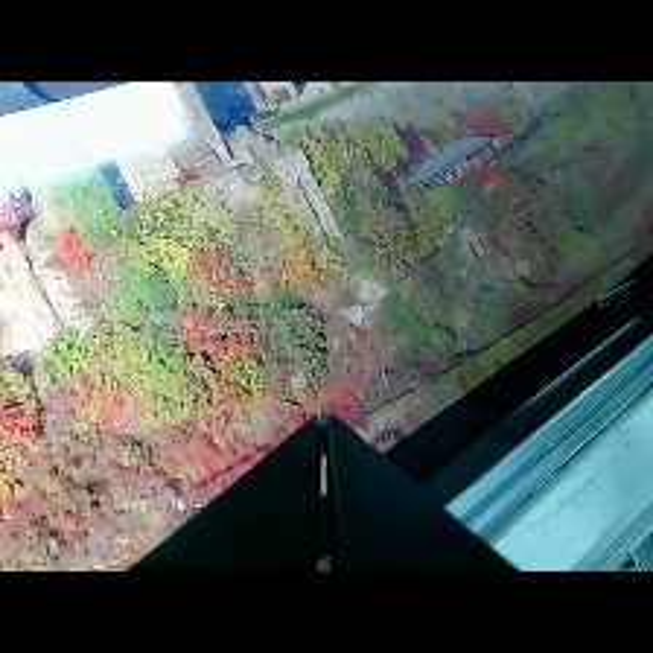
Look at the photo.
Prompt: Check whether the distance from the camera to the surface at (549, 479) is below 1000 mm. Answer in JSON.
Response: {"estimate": true}

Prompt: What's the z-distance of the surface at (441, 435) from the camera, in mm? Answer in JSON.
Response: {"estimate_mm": 518}

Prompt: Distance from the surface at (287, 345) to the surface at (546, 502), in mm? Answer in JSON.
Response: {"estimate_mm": 257}

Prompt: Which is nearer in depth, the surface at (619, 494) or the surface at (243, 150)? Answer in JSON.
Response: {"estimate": "surface at (243, 150)"}

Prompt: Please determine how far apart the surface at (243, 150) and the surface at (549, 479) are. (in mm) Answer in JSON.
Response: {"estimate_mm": 351}

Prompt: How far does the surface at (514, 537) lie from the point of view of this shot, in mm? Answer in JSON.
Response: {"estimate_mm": 533}

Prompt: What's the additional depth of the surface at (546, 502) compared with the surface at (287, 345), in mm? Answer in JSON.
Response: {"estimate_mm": 91}

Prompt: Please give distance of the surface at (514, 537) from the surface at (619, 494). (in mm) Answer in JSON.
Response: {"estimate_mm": 130}

